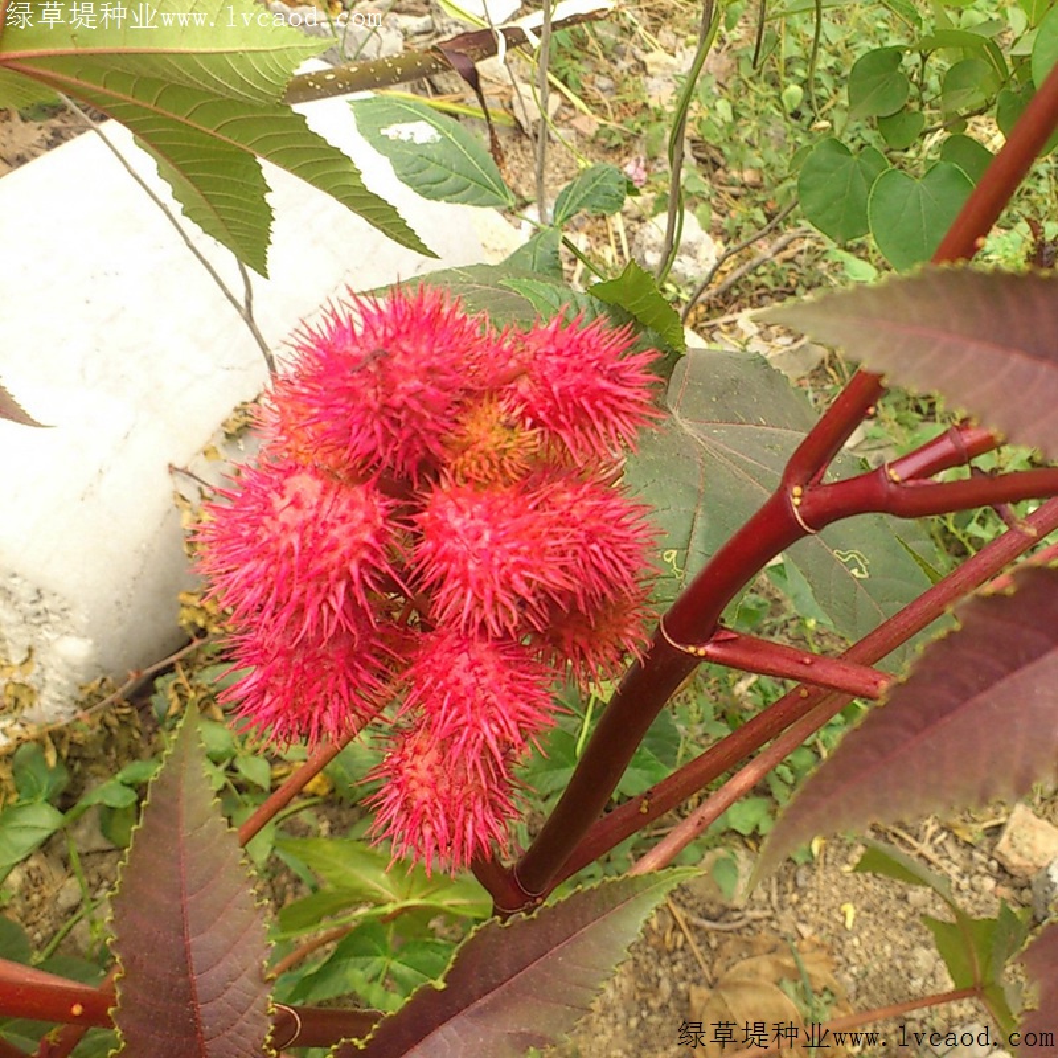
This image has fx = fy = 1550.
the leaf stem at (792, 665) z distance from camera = 8.0 inches
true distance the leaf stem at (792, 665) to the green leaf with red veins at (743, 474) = 3.6 inches
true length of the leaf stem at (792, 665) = 1.0 inches
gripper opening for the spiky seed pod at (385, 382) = 1.0 inches
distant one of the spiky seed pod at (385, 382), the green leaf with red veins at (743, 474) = the green leaf with red veins
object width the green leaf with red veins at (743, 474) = 2.2 inches
